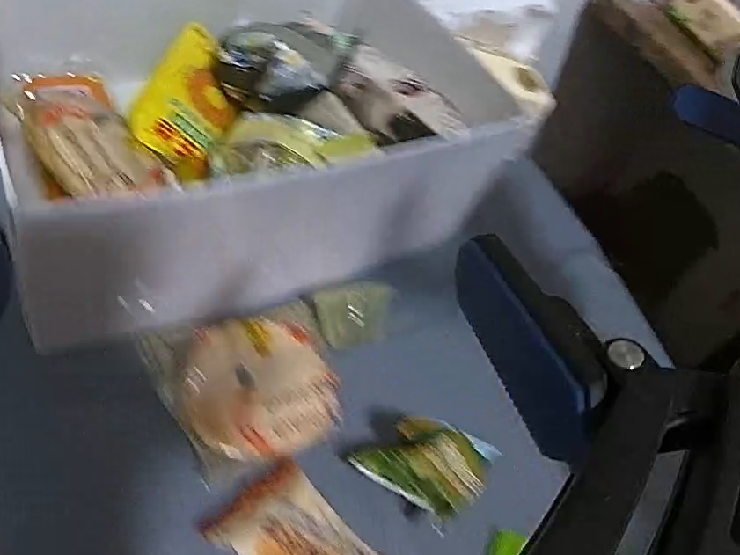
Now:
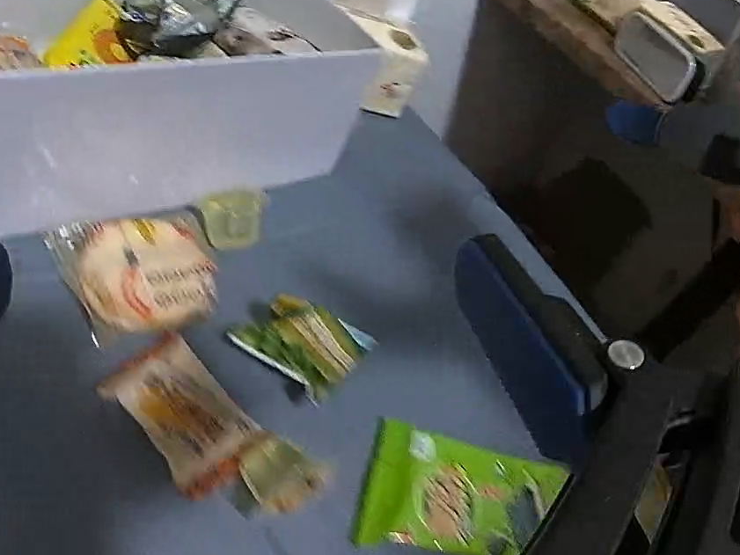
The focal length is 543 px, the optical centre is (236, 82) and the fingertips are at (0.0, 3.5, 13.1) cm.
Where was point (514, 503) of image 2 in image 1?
out of view
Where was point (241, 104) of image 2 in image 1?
[372, 197]
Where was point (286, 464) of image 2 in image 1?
out of view
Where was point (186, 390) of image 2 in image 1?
[306, 532]
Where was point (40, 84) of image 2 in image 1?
[140, 207]
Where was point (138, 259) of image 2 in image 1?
[252, 379]
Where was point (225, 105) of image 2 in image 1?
[353, 200]
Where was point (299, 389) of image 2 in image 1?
[420, 512]
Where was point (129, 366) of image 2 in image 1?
[243, 505]
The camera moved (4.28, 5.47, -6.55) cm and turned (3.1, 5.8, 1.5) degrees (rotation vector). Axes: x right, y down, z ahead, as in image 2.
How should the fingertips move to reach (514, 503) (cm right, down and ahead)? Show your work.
Same point in image 1: out of view, so can't triangulate
Estimated depth: about 19.9 cm
Right of the camera: about 15.2 cm
Down from the camera: about 23.0 cm
Offset = (right, down, depth) - fingertips = (15.2, 23.0, 19.9) - (0.0, 3.5, 13.1) = (15.2, 19.5, 6.8) cm
Would closing now pinch that exact spot? no
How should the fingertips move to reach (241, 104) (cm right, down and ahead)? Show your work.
Same point in image 1: (372, 197)
Lens distortion: small
Without the rotation = (372, 197) rotated by (-3.1, -5.8, -1.5) degrees = (319, 223)
Disparity in y = 223 - 104 = 119 px
Pixels from centre = 223 - 82 = 141 px
Depth = (focal length * move down - pixels from centre * move ahead) / disparity = (543 * 5.47 - 141 * (-6.55)) / 119 = (2970.21 - (-923.55)) / 119 = 3893.76 / 119 = 32.7 cm
Right of the camera = (x - centre x) * depth / focal length = (241 - 236) * 32.7 / 543 = 0.3 cm
Down from the camera = (y - centre y) * depth / focal length = (104 - 82) * 32.7 / 543 = 1.3 cm
Offset = (right, down, depth) - fingertips = (0.3, 1.3, 32.7) - (0.0, 3.5, 13.1) = (0.3, -2.2, 19.6) cm
Would closing now pinch that exact spot? no
